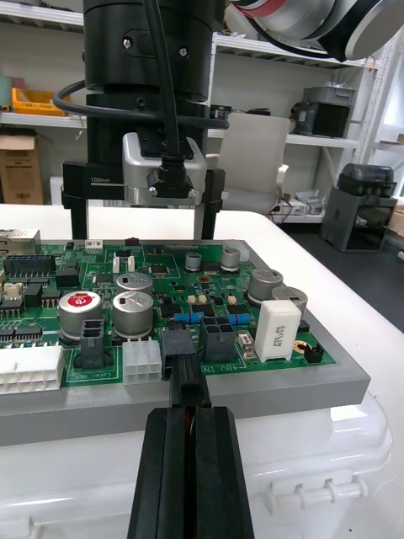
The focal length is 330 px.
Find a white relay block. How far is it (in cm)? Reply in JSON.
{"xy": [277, 328], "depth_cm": 13.4}
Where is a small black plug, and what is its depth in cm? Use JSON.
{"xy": [187, 378], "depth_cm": 11.3}
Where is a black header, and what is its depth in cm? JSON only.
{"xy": [178, 342], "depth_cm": 13.3}
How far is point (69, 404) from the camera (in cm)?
11.2
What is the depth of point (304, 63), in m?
2.735
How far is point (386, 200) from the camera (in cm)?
262.2
